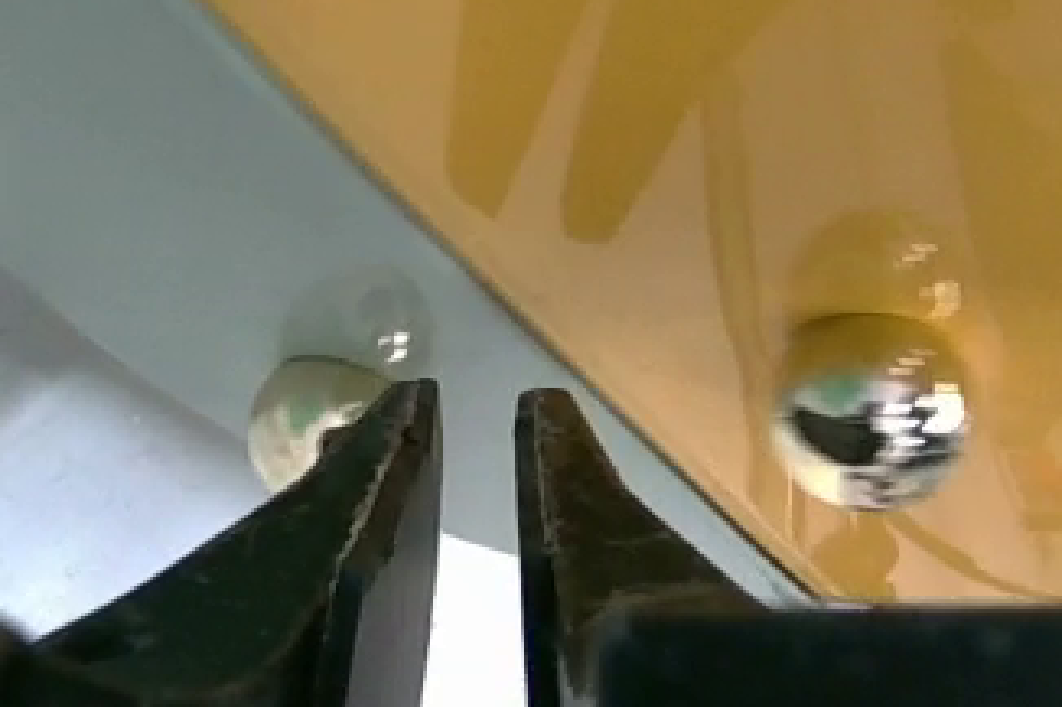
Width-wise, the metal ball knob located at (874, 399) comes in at 2.0 cm.
